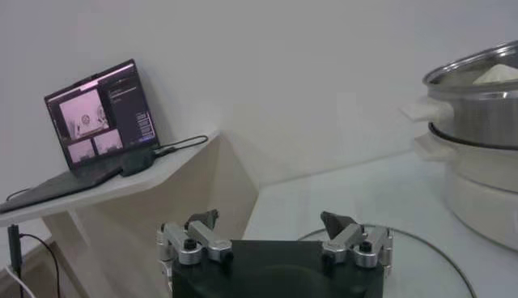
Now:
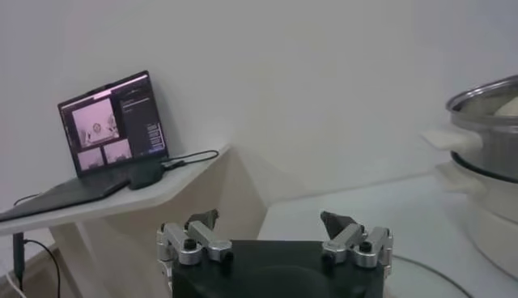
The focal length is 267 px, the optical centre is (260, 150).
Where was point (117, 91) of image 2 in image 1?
[104, 82]
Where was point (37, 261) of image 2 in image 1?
[34, 255]
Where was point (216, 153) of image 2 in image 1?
[206, 138]
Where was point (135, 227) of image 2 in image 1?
[130, 217]
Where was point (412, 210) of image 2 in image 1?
[396, 185]
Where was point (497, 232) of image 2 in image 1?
[470, 196]
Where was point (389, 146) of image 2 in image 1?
[375, 125]
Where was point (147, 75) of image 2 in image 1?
[134, 64]
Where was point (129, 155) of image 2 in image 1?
[119, 145]
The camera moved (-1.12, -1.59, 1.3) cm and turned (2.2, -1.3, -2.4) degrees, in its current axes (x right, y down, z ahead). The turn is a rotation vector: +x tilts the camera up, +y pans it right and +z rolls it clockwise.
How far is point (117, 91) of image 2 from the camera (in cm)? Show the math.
In image 1: (104, 82)
Lens distortion: small
Corrected for the turn = (104, 82) rotated by (-2.2, 1.3, 2.4) degrees = (116, 87)
Shift in y = 87 - 91 = -4 px, too small to triangulate
Depth by eye ≈ 76.5 cm
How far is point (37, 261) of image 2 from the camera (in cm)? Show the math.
In image 1: (34, 255)
Lens distortion: small
Corrected for the turn = (34, 255) rotated by (-2.2, 1.3, 2.4) degrees = (37, 255)
Shift in y = 255 - 261 = -6 px, too small to triangulate
Depth by eye ≈ 99.0 cm
